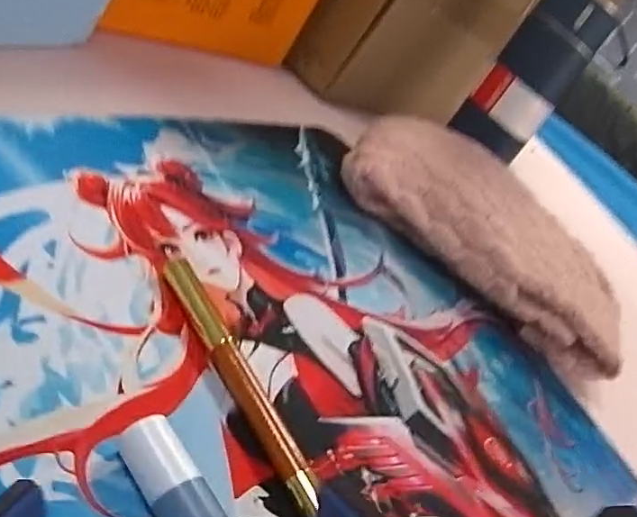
Q1. How far back from the lens is the point at <313, 150>? A rough figure will do. Answer in a sentence.
A1. The camera is 47 centimetres from the point at <313, 150>.

Q2. Ranking the point at <453, 384> and the point at <38, 285> by distance from the camera, which comes out farther? Answer in a sentence.
A2. It would be the point at <453, 384>.

Q3. The point at <453, 384> to the point at <56, 37>, how far? A rough figure will do. Answer in a sentence.
A3. They're about 30 centimetres apart.

